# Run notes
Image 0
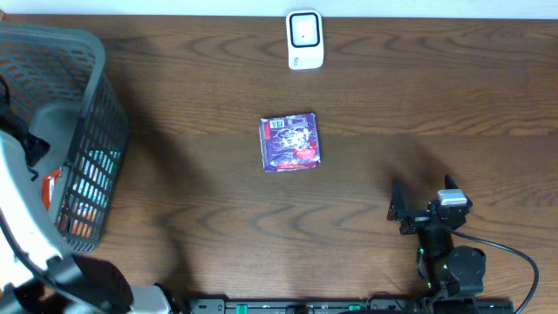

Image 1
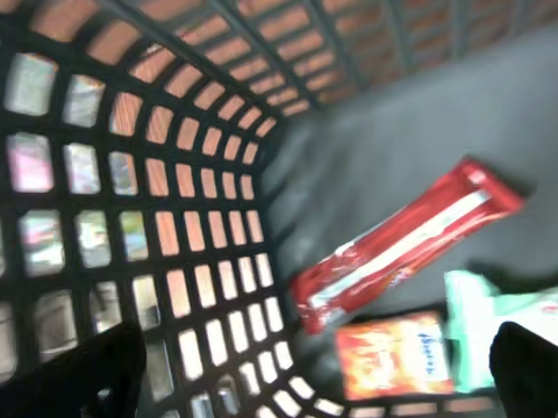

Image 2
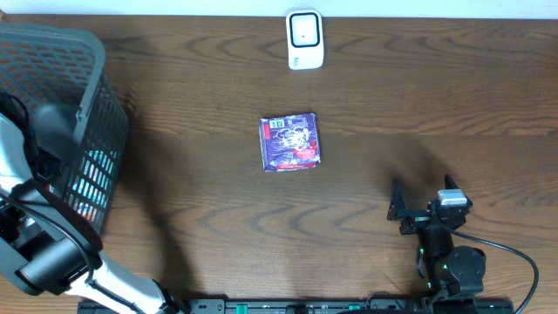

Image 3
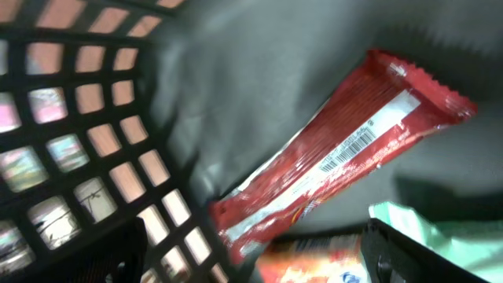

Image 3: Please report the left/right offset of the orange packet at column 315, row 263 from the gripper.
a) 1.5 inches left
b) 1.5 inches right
b
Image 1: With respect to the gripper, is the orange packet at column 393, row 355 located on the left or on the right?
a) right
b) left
a
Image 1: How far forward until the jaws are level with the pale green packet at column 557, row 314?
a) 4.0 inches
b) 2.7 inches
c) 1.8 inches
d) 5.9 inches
a
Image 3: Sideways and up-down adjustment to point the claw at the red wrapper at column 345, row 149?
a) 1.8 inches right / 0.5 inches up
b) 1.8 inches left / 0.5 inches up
a
